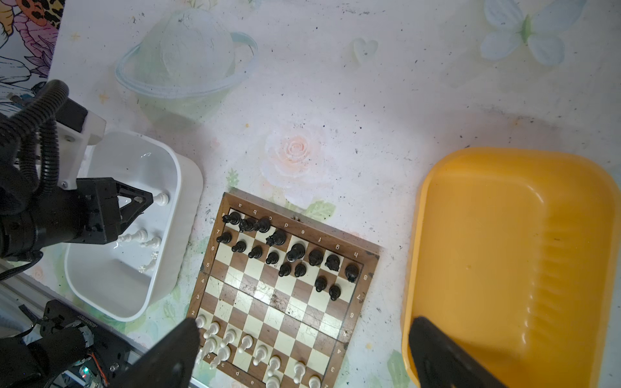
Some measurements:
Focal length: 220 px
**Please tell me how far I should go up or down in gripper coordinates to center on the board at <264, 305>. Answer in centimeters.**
Move 17.4 cm down.

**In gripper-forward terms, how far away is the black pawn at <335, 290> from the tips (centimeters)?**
About 14.6 cm along the axis.

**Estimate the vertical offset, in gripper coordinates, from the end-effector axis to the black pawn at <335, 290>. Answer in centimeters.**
Go 13.4 cm down.

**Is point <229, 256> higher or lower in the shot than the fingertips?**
Point <229, 256> is higher in the shot.

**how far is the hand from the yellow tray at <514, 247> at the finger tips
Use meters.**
Something like 0.302 m.

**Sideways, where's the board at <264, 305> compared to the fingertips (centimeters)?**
Close to 5.6 cm to the left.

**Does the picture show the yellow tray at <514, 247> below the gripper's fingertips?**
No.

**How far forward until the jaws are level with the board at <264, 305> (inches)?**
Around 6.3 in forward.

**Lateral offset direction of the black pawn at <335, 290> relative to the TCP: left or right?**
Right, as far as I can tell.

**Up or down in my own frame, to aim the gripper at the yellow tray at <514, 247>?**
You'd move down.

